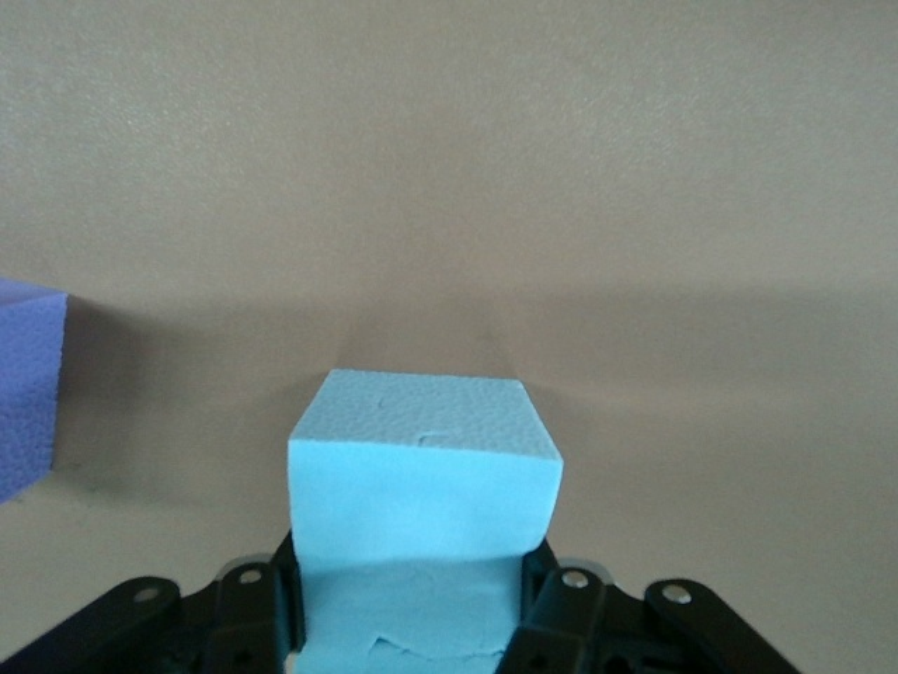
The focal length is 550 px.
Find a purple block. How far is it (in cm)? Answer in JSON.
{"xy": [32, 309], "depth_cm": 14.8}
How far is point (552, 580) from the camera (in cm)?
11.4
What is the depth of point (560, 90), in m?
0.15
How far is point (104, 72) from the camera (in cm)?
14.8
